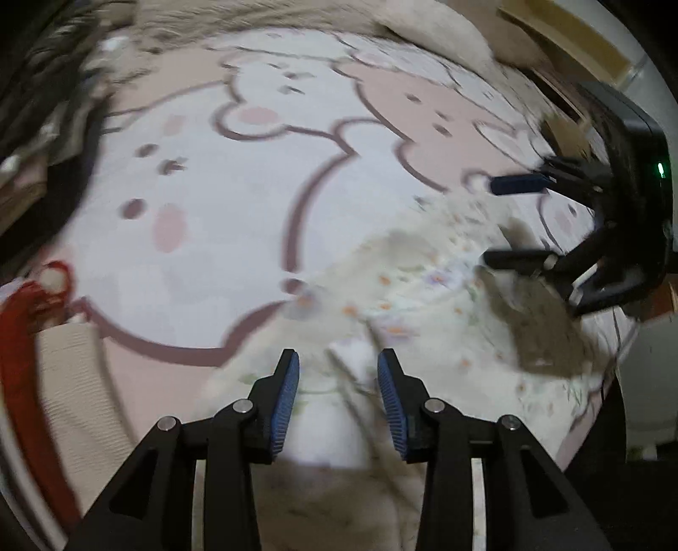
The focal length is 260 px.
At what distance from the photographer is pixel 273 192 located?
0.637ft

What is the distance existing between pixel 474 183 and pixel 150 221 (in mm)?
327

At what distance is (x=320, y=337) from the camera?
6.24 inches

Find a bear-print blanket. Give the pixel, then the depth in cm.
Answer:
(237, 203), 18.5 cm

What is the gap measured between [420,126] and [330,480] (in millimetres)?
371

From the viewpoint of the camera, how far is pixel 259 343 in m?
0.149

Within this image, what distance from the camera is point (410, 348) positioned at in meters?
0.165

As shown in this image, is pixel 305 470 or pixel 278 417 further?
pixel 305 470

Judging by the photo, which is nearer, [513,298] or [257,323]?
[257,323]

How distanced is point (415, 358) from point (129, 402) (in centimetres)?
18.8

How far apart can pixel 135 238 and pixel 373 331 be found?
0.192 meters

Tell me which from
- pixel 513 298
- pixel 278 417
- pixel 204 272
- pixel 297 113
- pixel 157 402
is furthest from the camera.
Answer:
pixel 297 113

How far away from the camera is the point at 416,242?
7.91 inches

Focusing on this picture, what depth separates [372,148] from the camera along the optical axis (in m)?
0.235

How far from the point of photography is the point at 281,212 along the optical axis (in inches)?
7.41

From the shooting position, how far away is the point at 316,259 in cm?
17.9

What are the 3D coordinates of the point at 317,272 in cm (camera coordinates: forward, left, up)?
(17.6, 1.2, 1.2)

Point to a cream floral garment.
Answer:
[423, 321]

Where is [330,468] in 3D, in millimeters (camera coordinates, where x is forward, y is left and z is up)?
(126, 3, -105)

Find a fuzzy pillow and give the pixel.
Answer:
(423, 25)
